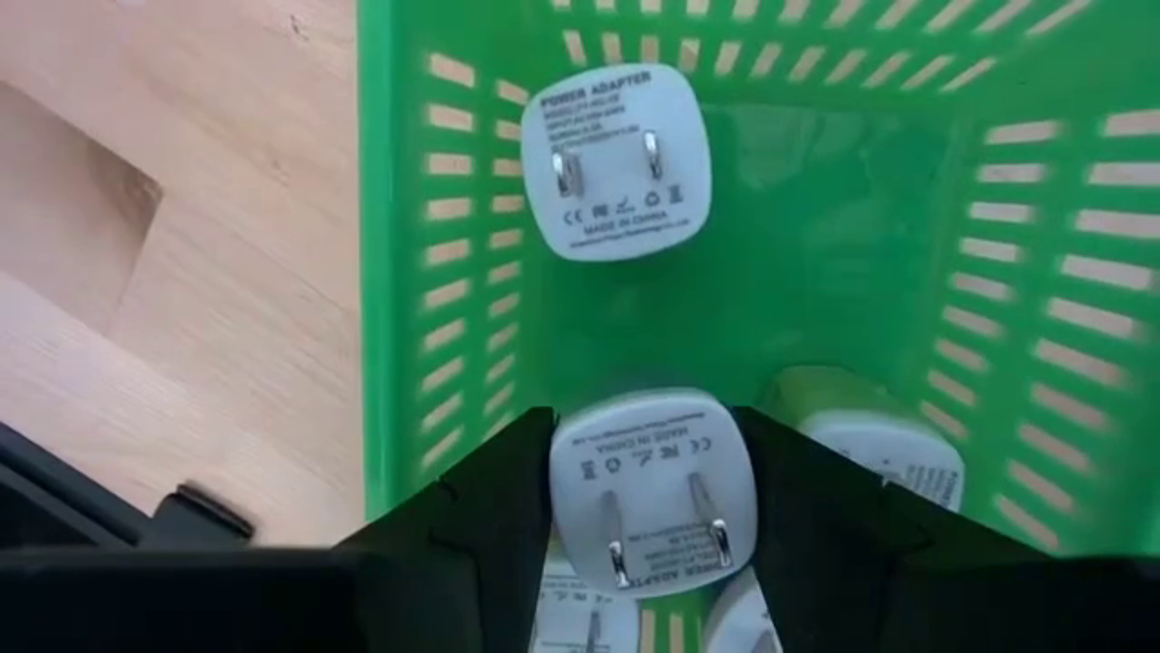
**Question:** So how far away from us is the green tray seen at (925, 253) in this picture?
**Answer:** 12.4 centimeters

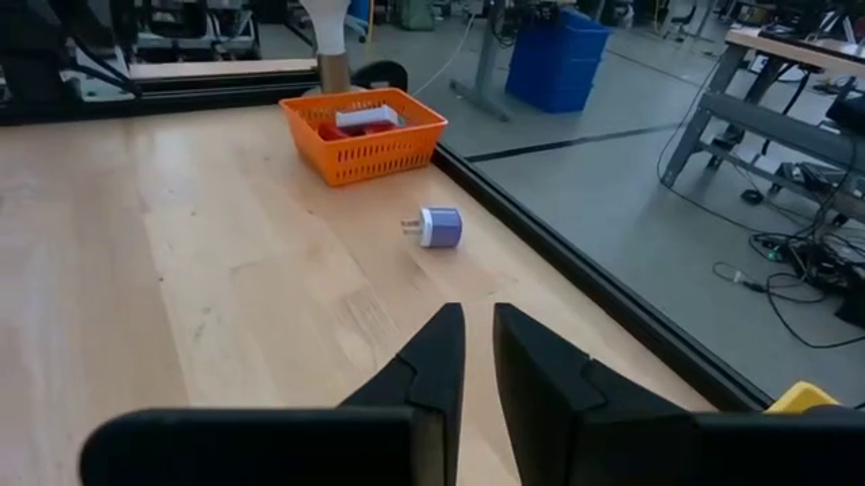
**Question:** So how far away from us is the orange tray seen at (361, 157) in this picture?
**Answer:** 44.6 centimeters

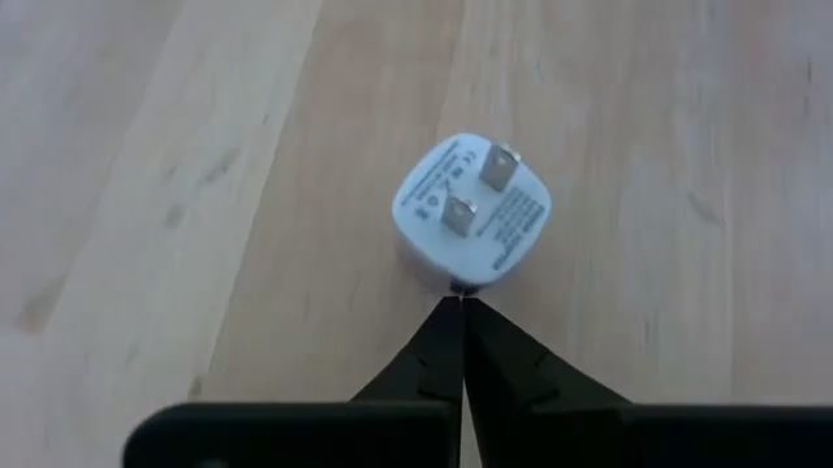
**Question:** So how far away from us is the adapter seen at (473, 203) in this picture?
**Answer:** 9.1 centimeters

